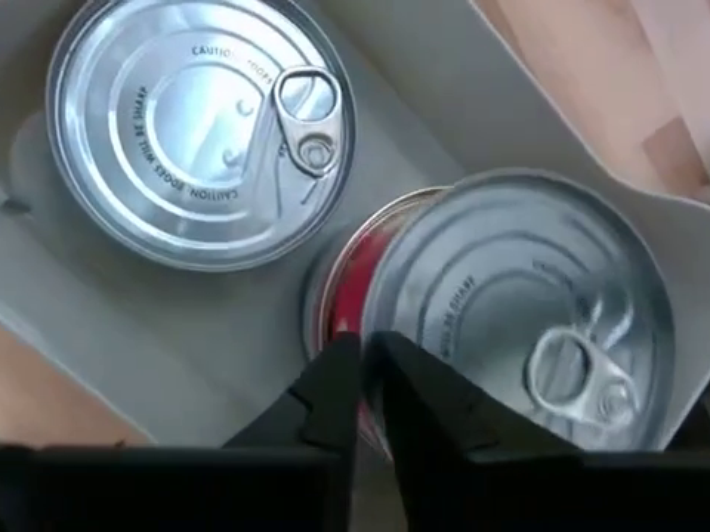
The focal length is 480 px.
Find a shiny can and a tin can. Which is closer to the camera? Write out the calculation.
Shiny can: at (528, 342), depth ≈ 11.6 cm
Tin can: at (203, 123), depth ≈ 14.8 cm
Compare the depths: 11.6 < 14.8
Closer: shiny can
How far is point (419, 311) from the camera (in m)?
0.111
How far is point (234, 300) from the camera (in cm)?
17.5
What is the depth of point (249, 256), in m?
0.155
